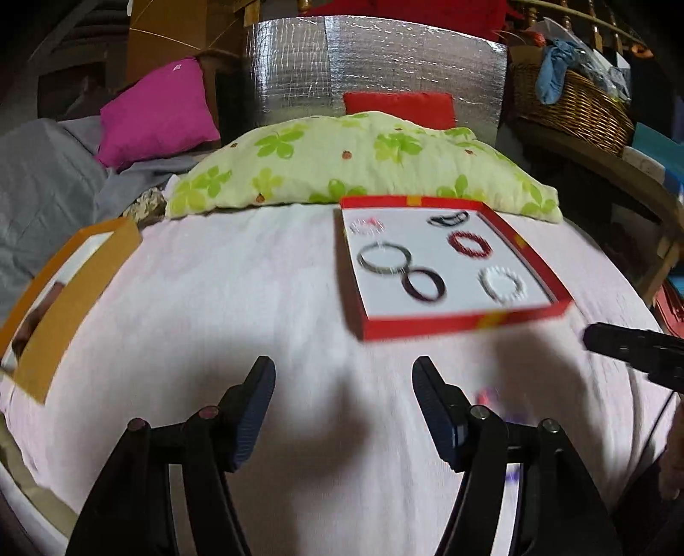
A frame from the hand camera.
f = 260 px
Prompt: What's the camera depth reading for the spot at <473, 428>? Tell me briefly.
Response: 6.8 centimetres.

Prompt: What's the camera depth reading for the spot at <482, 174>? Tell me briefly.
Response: 42.5 centimetres.

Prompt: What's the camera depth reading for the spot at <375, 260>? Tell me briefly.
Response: 30.8 centimetres.

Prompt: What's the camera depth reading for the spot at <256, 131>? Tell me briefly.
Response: 50.1 centimetres.

